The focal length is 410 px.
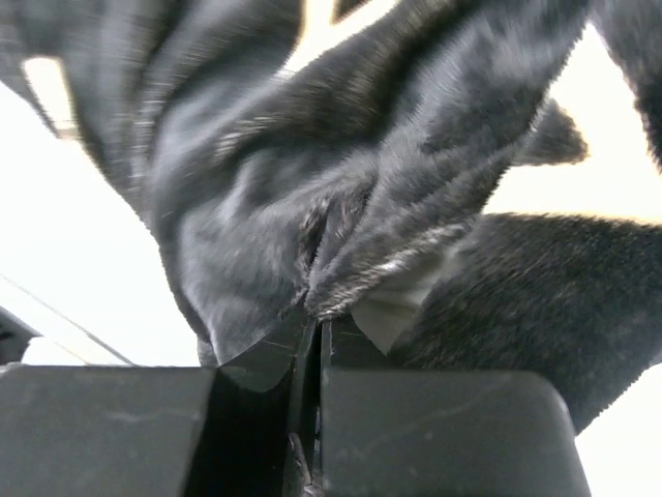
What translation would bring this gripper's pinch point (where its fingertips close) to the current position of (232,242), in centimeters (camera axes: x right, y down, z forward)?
(-3.6, -2.1, 0.7)

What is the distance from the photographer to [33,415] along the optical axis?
32 mm

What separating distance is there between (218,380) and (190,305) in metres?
0.145

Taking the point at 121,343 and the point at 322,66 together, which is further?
the point at 121,343

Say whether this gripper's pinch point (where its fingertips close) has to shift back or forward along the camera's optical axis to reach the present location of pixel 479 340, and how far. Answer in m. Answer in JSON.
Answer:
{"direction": "back", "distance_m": 0.046}

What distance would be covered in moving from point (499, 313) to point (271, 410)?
73 mm

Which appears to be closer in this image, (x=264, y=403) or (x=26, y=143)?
(x=264, y=403)

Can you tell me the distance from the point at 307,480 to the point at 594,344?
7.4cm

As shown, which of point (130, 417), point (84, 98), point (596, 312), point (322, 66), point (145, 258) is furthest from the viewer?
point (145, 258)

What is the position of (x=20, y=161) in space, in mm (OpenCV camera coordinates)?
(-255, -68, 319)

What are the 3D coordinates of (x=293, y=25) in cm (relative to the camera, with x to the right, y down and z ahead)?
(-1.8, -7.9, 14.4)

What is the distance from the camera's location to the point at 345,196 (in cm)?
13.4

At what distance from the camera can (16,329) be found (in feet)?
1.198

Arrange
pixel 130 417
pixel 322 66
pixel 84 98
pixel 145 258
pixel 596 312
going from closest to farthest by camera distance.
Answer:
pixel 130 417 < pixel 596 312 < pixel 322 66 < pixel 84 98 < pixel 145 258

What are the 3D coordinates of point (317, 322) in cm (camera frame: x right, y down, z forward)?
(-0.7, 2.0, 10.9)

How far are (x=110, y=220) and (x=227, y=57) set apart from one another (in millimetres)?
208

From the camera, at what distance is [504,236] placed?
0.103m

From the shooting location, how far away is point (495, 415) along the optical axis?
1.27 inches

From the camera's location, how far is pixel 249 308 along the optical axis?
0.496 feet

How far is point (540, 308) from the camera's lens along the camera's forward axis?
0.101 metres

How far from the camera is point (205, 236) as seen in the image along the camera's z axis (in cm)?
16.3

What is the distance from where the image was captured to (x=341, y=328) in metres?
0.103

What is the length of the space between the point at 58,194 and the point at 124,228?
65 mm

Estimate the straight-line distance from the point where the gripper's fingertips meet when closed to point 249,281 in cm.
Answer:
2.9

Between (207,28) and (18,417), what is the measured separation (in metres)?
0.162

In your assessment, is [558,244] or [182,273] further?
[182,273]

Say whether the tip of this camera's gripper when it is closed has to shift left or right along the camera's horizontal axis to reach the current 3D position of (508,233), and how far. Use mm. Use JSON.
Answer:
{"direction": "right", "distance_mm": 47}
